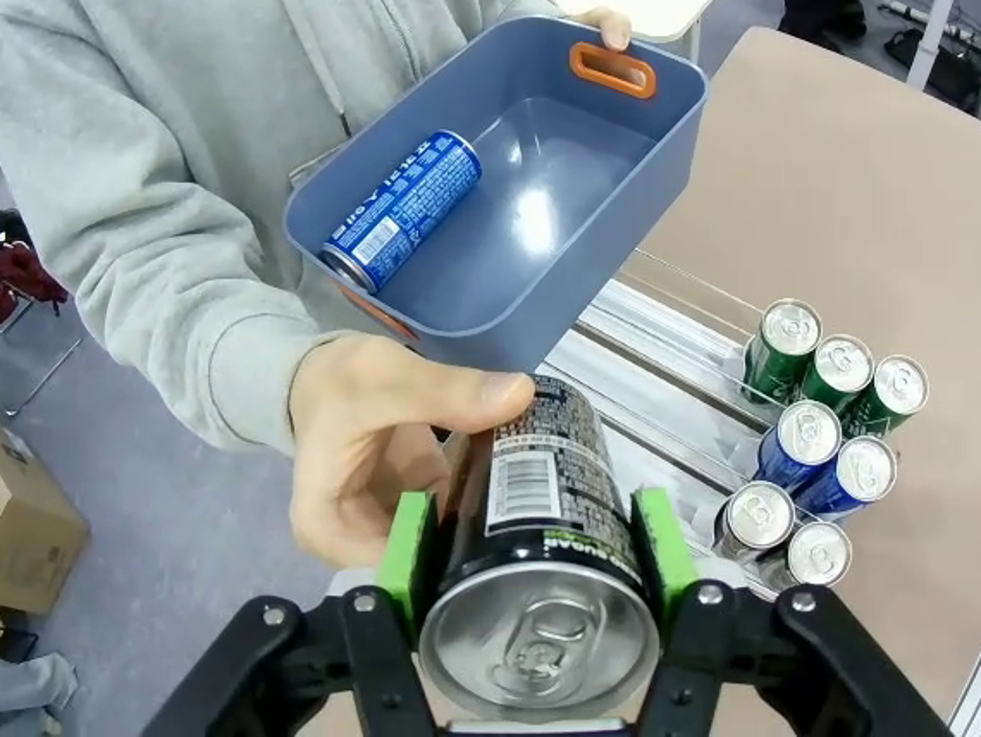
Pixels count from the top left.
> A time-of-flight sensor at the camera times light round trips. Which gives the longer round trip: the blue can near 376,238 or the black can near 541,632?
the blue can
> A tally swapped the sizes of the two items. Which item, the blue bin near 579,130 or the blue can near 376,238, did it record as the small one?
the blue bin
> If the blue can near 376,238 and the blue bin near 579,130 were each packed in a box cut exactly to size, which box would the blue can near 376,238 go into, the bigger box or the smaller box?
the smaller box
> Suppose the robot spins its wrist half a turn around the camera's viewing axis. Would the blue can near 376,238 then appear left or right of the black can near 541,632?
right
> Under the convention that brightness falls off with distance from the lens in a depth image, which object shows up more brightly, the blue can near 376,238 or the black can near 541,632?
the black can
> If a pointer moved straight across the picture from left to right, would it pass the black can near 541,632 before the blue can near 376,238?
no
